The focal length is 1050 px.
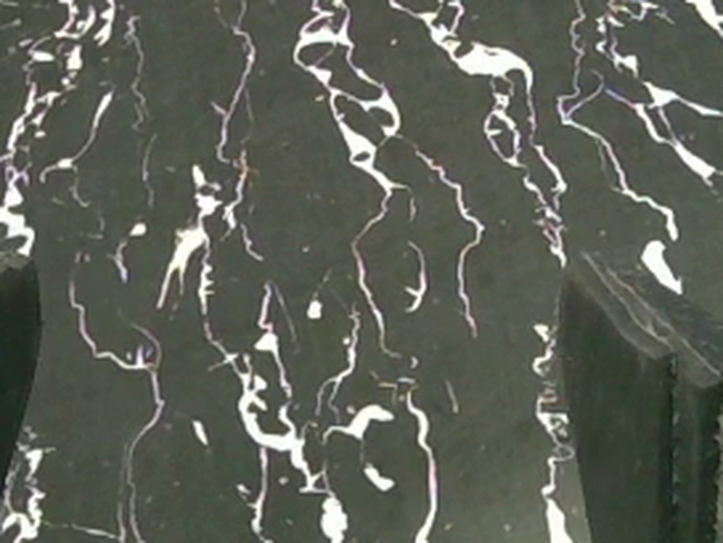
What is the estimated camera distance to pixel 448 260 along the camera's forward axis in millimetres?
378

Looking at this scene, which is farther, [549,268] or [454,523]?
[549,268]

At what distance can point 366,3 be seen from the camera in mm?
446

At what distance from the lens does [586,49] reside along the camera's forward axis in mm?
401

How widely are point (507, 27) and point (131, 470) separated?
0.224 m

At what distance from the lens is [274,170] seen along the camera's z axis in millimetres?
421

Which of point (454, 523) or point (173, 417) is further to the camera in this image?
point (173, 417)

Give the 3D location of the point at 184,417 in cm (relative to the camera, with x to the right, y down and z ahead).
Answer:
(-6.4, 5.2, 38.3)

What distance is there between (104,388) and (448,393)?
0.133 metres

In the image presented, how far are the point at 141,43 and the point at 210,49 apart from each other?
38 millimetres

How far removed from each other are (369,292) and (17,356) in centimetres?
25.1

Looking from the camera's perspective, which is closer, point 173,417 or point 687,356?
point 687,356

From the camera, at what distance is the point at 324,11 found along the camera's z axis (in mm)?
451

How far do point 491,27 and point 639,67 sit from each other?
6.4cm

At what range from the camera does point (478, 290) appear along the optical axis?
1.214 ft

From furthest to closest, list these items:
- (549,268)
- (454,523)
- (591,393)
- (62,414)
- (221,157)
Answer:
(221,157) → (62,414) → (549,268) → (454,523) → (591,393)

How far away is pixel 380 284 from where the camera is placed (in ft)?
1.255

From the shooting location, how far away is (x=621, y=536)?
4.76 inches

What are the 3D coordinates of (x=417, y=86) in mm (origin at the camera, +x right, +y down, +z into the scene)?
(23, -75, 418)

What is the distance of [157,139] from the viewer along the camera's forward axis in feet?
1.468

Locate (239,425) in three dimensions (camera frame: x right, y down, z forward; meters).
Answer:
(-0.043, 0.053, 0.375)

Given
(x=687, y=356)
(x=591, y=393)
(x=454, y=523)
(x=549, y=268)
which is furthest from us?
(x=549, y=268)

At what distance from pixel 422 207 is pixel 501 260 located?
39 millimetres
